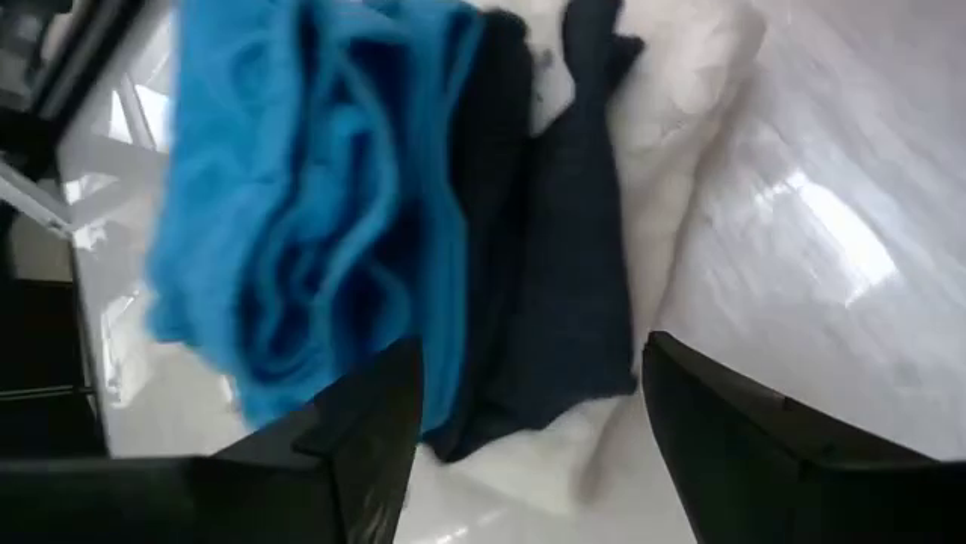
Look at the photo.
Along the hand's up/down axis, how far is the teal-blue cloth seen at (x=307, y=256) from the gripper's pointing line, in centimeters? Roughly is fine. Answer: 1cm up.
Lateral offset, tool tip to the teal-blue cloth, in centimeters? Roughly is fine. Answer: 6cm to the left.
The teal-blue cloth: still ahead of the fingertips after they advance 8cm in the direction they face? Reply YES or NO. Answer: NO.
